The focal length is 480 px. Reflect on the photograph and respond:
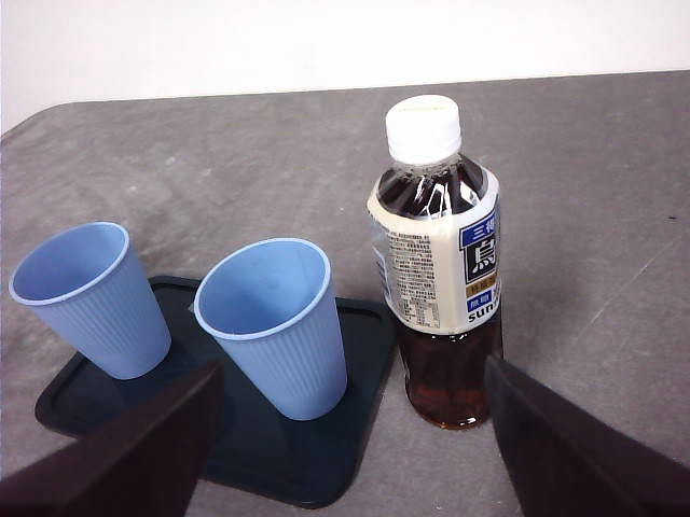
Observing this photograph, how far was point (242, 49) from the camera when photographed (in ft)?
2.366

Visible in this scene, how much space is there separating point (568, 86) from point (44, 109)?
35.25 inches

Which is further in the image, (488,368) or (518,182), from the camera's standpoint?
(518,182)

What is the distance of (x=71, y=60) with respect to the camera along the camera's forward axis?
32.22 inches

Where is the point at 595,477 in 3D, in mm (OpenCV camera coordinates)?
(37, 34, 75)

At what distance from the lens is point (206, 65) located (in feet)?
2.477

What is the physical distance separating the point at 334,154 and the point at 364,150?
3.7 centimetres

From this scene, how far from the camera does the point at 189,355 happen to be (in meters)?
0.394

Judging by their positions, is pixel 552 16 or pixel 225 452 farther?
pixel 552 16

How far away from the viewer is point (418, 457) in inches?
11.97

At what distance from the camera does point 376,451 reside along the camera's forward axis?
312 millimetres

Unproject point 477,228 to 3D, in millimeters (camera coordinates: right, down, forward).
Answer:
(53, -12, 208)

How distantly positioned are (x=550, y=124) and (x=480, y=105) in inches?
3.83

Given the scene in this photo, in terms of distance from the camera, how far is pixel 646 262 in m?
0.381

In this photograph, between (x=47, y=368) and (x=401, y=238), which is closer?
(x=401, y=238)

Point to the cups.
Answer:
[92, 296]

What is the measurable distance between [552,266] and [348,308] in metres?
0.170

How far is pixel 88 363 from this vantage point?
0.406m
